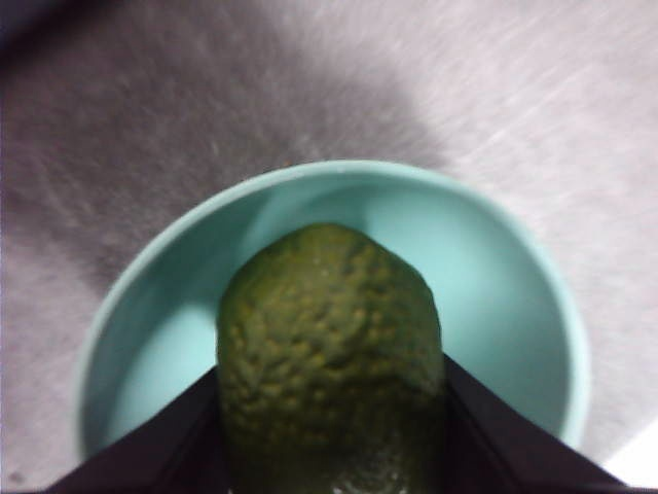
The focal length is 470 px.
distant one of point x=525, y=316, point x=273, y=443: point x=525, y=316
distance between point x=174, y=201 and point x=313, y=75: 6.0 cm
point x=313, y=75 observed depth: 15.0 cm
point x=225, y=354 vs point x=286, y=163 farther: point x=286, y=163
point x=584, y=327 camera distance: 18.5 cm
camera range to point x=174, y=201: 15.0 cm
